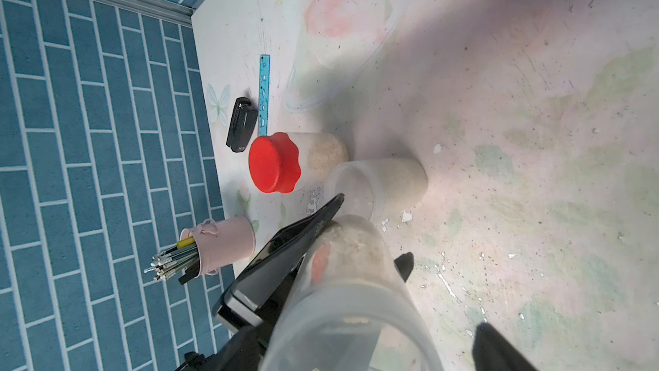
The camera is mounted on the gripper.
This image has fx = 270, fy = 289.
### Does the small jar at [293, 161] lie closer than 10 cm to the tips of the claw? Write 1 for yes and 0 for no.
0

